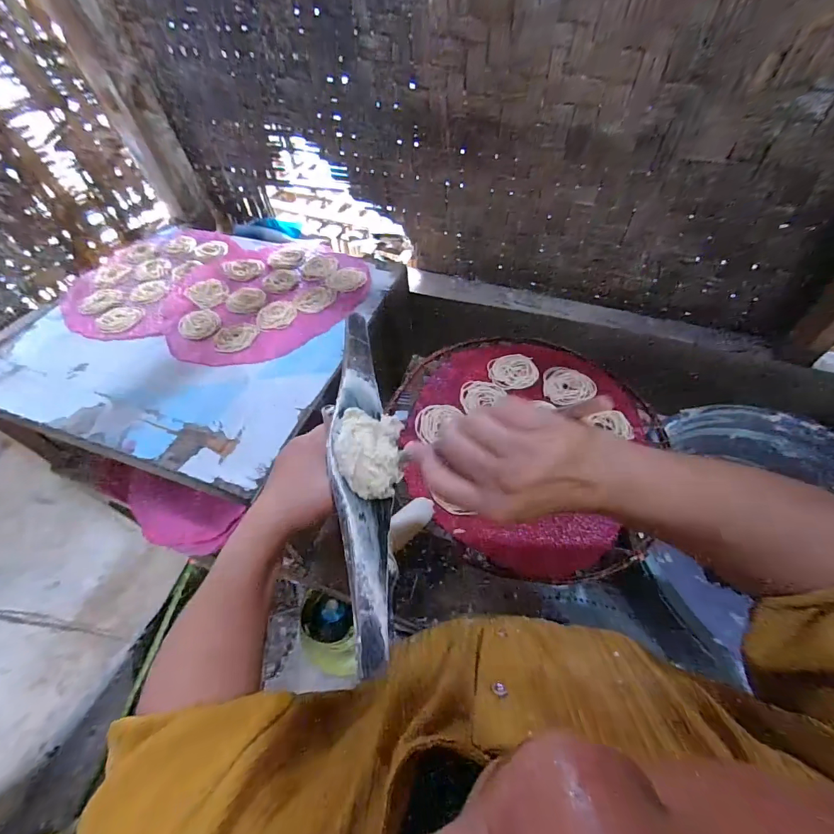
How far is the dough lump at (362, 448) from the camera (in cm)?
30.0
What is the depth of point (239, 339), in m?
0.65
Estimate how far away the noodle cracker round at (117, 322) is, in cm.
69.5
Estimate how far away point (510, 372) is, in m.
0.62
